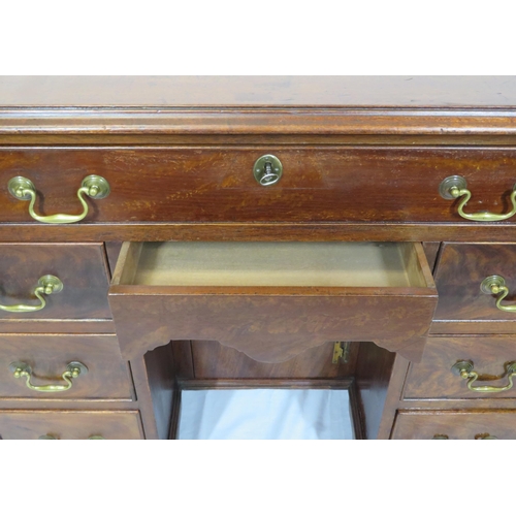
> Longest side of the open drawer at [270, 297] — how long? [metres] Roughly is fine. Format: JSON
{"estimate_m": 0.37}
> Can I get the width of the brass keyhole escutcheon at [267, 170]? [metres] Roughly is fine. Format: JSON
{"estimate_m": 0.04}
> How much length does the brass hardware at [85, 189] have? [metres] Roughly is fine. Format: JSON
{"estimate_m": 0.11}
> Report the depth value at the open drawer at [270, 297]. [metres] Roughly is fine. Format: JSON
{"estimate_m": 0.86}
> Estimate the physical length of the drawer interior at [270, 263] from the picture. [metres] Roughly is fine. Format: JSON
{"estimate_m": 0.37}
